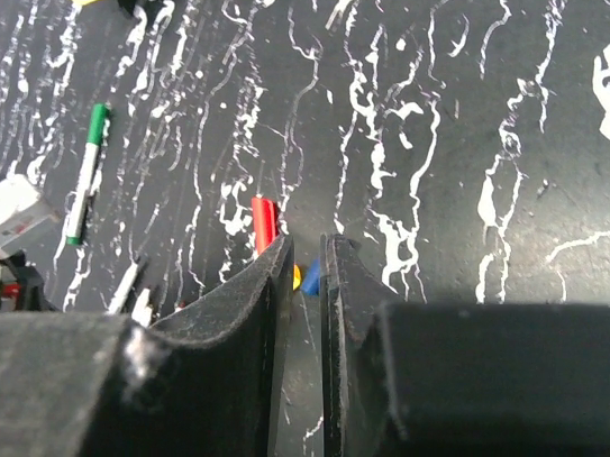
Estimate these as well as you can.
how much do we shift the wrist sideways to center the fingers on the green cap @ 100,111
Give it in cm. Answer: Left by 21.7 centimeters
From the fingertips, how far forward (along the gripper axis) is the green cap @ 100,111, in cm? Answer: Approximately 26.3 centimeters
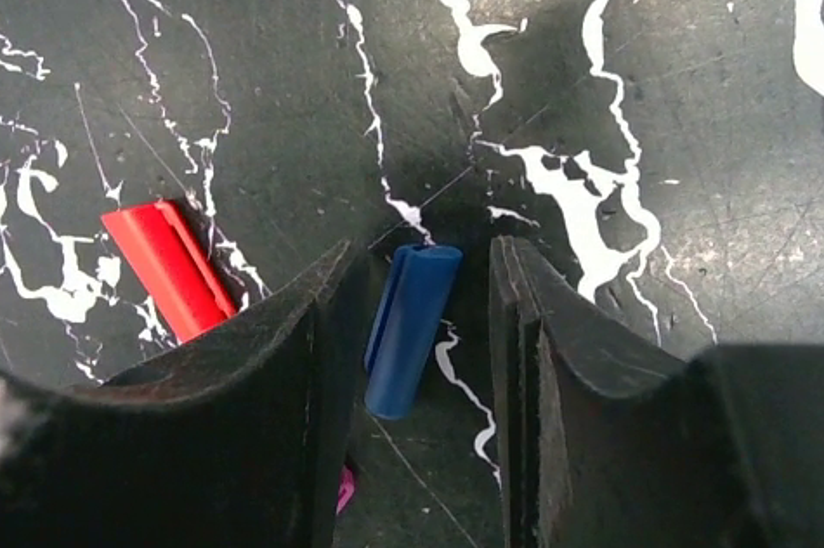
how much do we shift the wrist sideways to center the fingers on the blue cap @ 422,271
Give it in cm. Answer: Left by 0.1 centimeters
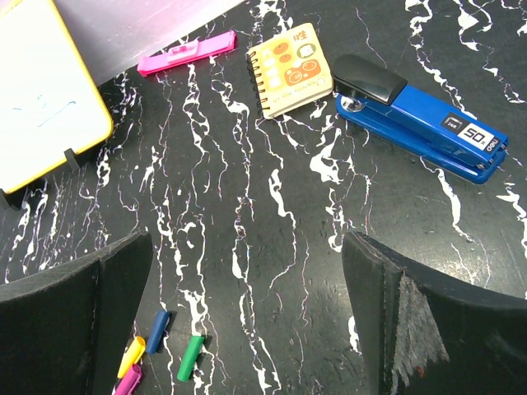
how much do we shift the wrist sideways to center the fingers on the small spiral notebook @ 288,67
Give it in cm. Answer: Right by 4.0 centimeters
